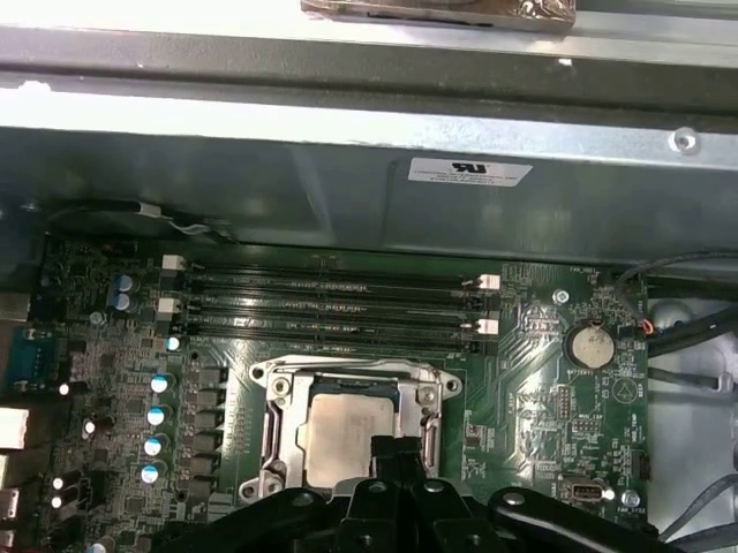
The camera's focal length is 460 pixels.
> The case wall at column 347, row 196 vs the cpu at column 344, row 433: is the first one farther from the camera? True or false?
false
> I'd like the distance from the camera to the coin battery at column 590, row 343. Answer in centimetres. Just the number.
21.8
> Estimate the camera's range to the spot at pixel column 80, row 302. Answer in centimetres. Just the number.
22.6
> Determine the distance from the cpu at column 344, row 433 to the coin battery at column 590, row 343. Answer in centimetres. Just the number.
12.5
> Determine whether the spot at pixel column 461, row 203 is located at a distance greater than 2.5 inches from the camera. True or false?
true
